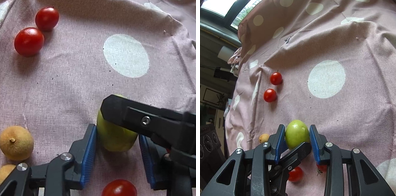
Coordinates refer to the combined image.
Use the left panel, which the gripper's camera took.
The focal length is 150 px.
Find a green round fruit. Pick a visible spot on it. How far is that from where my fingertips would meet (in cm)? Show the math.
Where the fingertips would meet: pixel (119, 130), depth ≈ 13.1 cm
Green round fruit: pixel (116, 139), depth ≈ 10.1 cm
Forward = object depth - fingertip depth = 10.1 - 13.1 = -3.0 cm
Right of the fingertips ≈ -0.2 cm
Down from the fingertips ≈ -0.1 cm
Straight-line distance = sqrt(forward^2 + right^2 + down^2) = sqrt((-3.0)^2 + (-0.2)^2 + (-0.1)^2) = 3.0 cm
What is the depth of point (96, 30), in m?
0.182
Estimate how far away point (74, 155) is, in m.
0.078
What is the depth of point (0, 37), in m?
0.096
